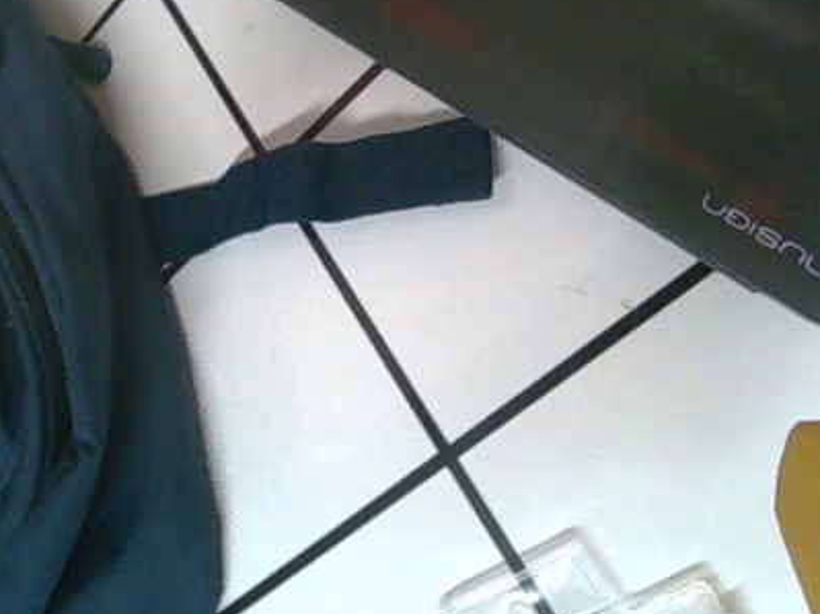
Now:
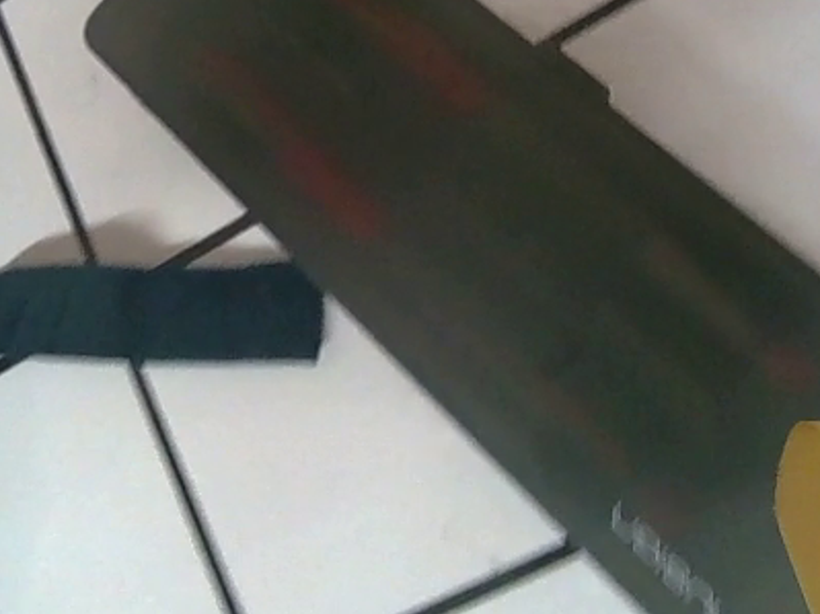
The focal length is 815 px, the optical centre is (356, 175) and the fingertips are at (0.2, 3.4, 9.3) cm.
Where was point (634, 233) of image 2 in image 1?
out of view
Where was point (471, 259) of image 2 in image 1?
[556, 37]
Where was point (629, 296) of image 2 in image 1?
[692, 23]
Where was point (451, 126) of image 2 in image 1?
out of view
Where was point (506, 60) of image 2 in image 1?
out of view
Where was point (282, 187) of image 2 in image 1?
[393, 27]
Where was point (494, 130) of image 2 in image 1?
out of view
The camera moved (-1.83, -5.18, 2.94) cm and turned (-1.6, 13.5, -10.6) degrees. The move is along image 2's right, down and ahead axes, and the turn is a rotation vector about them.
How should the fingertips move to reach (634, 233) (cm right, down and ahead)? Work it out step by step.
In image 1: out of view, so can't triangulate
Depth by eye ≈ 15.8 cm
Right of the camera = (x − centre x) × depth ÷ focal length = (634 − 356) × 15.8 ÷ 815 = 5.4 cm
Down from the camera = (y − centre y) × depth ÷ focal length = (233 − 175) × 15.8 ÷ 815 = 1.1 cm
Offset = (right, down, depth) − fingertips = (5.4, 1.1, 15.8) − (0.2, 3.4, 9.3) = (5.2, -2.3, 6.5) cm
If I closed now, would that point be between the fingertips? no
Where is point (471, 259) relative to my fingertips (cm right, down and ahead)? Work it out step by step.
In image 1: (556, 37)
Lens distortion: small
Corrected for the turn = (556, 37) rotated by (1.6, -13.5, 10.6) degrees = (385, 39)
Parallax in y = 39 − 259 = -220 px
Pixels from centre = 39 − 175 = -136 px
Depth = (focal length × move down − pixels from centre × move ahead) ÷ parallax = (815 × (-5.18) − (-136) × 2.94) ÷ (-220) = (-4221.7 − (-399.84)) ÷ (-220) = -3821.86 ÷ (-220) = 17.4 cm
Right of the camera = (x − centre x) × depth ÷ focal length = (471 − 356) × 17.4 ÷ 815 = 2.5 cm
Down from the camera = (y − centre y) × depth ÷ focal length = (259 − 175) × 17.4 ÷ 815 = 1.8 cm
Offset = (right, down, depth) − fingertips = (2.5, 1.8, 17.4) − (0.2, 3.4, 9.3) = (2.3, -1.6, 8.1) cm
If I closed now, would that point be between the fingertips? no
